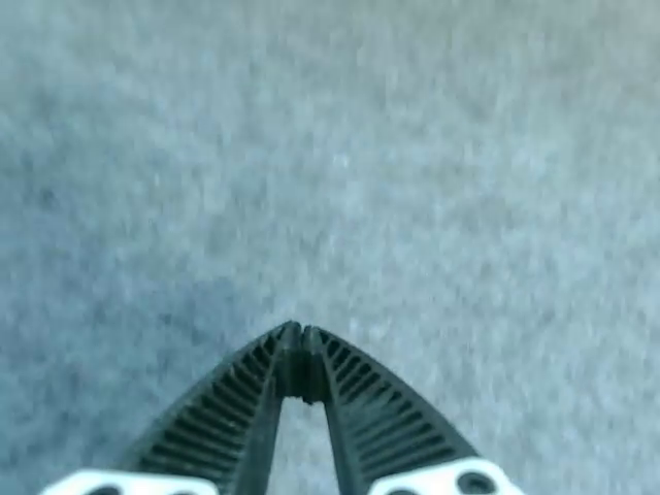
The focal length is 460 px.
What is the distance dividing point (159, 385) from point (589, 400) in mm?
152

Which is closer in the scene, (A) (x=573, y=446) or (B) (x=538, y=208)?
(A) (x=573, y=446)

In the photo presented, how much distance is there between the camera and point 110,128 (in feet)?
0.579

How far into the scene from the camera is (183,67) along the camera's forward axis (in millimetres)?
192

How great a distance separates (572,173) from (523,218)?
0.038 metres

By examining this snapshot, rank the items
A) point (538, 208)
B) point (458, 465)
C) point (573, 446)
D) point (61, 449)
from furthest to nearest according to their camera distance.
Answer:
point (538, 208)
point (573, 446)
point (61, 449)
point (458, 465)

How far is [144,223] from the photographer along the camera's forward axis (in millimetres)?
168

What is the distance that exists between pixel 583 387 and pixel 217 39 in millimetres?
203

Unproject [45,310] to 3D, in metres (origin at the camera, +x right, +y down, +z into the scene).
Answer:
(-0.096, 0.020, 0.152)

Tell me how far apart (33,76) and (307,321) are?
14.0cm

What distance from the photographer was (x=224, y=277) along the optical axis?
0.166m

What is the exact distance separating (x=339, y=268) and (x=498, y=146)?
0.097m

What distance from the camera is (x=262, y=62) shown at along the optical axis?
0.663 ft

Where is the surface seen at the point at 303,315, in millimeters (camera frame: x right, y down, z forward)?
(-14, 24, 167)

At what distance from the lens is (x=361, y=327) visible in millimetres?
168

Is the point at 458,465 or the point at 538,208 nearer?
the point at 458,465

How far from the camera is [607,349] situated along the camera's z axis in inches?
7.14

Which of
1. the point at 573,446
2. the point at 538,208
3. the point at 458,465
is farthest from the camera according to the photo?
the point at 538,208

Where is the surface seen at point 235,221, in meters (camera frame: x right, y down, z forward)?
(-0.040, -0.010, 0.175)

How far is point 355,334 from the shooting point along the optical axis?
16.7 cm

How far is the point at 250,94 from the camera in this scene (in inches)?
7.72

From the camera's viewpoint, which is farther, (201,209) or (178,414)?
(201,209)

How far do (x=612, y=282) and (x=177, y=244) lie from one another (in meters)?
0.174
